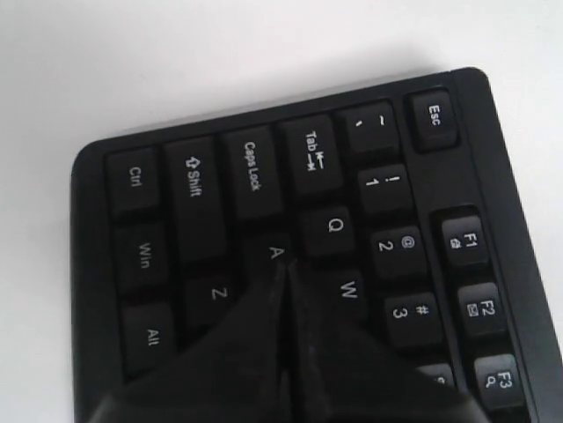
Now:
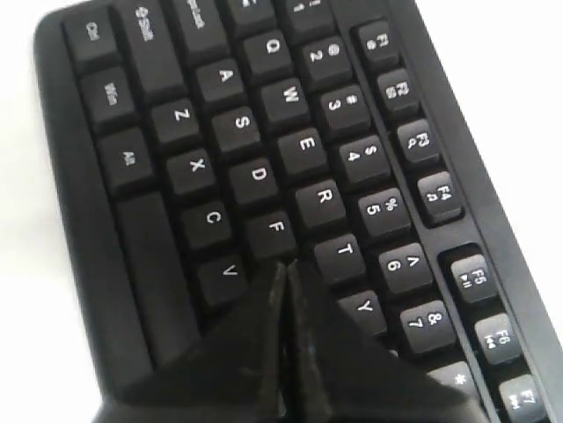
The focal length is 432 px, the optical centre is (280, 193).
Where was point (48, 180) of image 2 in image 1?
[65, 325]
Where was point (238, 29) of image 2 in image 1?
[298, 198]
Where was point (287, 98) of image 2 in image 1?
[344, 293]
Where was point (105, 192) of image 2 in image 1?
[120, 370]
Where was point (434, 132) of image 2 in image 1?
[520, 368]
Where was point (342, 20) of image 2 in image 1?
[422, 204]
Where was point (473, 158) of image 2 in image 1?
out of view
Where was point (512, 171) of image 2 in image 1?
out of view
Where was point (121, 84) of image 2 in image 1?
[158, 244]
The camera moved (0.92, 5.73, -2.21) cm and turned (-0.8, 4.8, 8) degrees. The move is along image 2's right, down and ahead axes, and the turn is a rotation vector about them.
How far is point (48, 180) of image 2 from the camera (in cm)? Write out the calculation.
Match in image 1: (65, 325)
Lens distortion: small
With the camera's turn undone = (65, 325) rotated by (0.8, -4.8, -8) degrees = (40, 357)
Shift in y = 357 - 180 = 177 px
Pixels from centre = 357 - 193 = 164 px
Depth = (focal length * move down - pixels from centre * move ahead) / shift = (432 * 5.73 - 164 * (-2.21)) / 177 = (2475.36 - (-362.44)) / 177 = 2837.8 / 177 = 16.0 cm
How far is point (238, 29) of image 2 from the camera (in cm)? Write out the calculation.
Match in image 1: (298, 198)
Lens distortion: small
With the camera's turn undone = (298, 198) rotated by (0.8, -4.8, -8) degrees = (262, 192)
Shift in y = 192 - 29 = 163 px
Pixels from centre = 192 - 193 = -1 px
Depth = (focal length * move down - pixels from centre * move ahead) / shift = (432 * 5.73 - (-1) * (-2.21)) / 163 = (2475.36 - 2.21) / 163 = 2473.15 / 163 = 15.2 cm
